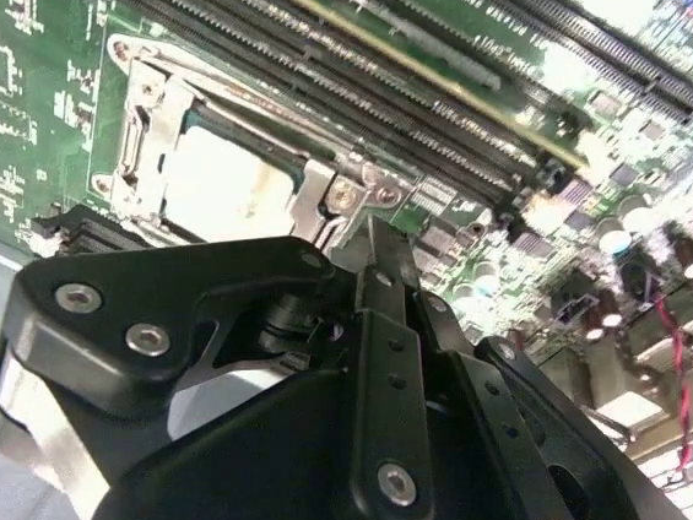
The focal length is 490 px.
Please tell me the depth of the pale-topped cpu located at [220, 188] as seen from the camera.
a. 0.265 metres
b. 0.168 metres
b.
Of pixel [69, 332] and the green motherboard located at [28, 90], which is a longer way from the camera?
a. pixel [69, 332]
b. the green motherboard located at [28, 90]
b.
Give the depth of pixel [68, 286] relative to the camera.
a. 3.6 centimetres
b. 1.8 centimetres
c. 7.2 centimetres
c.
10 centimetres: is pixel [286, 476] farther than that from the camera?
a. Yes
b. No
b.
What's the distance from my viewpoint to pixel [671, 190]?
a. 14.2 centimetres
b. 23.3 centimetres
a.
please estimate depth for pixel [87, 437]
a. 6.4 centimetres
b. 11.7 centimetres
a.
